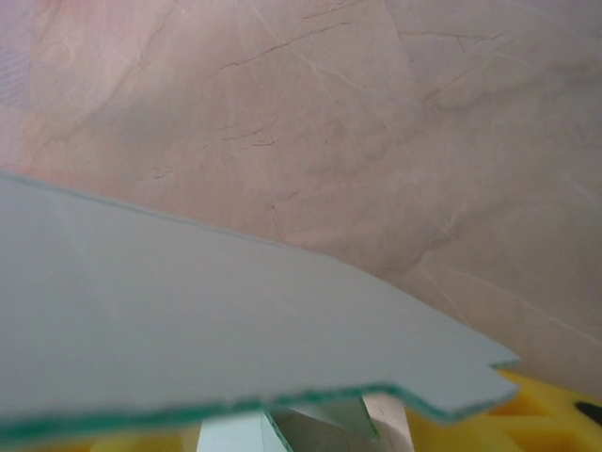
What's the distance from my viewpoint to the surface at x=297, y=173 in cm?

12.7cm.

At what distance from the camera does the surface at x=601, y=147 appear in cm?

7.6cm.

am i right that the surface at x=343, y=211 is further from camera than the surface at x=589, y=144

Yes.

Tell me which of the surface at x=300, y=55 and the surface at x=489, y=103 is more distant from the lens.

The surface at x=300, y=55.

Where along the depth axis is the surface at x=509, y=232, counting from the camera in cm?

8.5cm.

